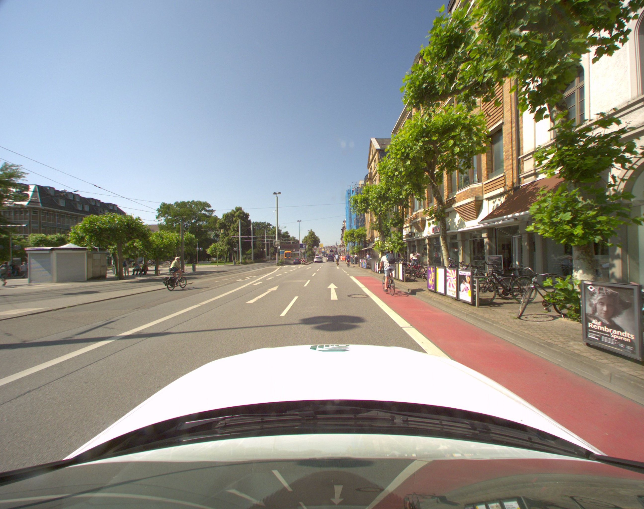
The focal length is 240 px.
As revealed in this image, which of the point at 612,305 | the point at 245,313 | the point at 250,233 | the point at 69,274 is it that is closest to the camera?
the point at 612,305

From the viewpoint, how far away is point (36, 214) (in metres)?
61.4

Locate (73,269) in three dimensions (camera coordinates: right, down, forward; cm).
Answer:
(-2055, 134, 1956)

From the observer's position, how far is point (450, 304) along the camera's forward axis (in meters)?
7.08

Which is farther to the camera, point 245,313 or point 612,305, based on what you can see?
point 245,313

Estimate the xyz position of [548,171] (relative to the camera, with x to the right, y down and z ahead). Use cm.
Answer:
(494, -179, 536)

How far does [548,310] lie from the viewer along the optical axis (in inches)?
205

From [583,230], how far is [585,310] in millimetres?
2069

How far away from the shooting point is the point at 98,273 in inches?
828

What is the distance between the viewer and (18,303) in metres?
11.0

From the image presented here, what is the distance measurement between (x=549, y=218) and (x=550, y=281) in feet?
4.51

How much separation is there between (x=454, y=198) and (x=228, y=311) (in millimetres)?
15023

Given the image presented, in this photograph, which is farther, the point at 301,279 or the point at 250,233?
the point at 250,233

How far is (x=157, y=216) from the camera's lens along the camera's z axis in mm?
73370

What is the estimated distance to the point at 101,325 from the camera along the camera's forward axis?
6307mm

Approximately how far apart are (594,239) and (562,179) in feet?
4.57

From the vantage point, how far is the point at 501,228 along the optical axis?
1248 centimetres

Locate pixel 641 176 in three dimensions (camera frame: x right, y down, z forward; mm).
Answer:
(8758, -2108, 6701)

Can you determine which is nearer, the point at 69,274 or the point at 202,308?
the point at 202,308

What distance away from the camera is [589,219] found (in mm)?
4514

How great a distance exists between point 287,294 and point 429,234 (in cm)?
1436

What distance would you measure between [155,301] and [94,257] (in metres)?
16.7

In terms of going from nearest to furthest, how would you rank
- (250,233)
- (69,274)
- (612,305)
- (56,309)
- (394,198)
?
(612,305) < (56,309) < (394,198) < (69,274) < (250,233)
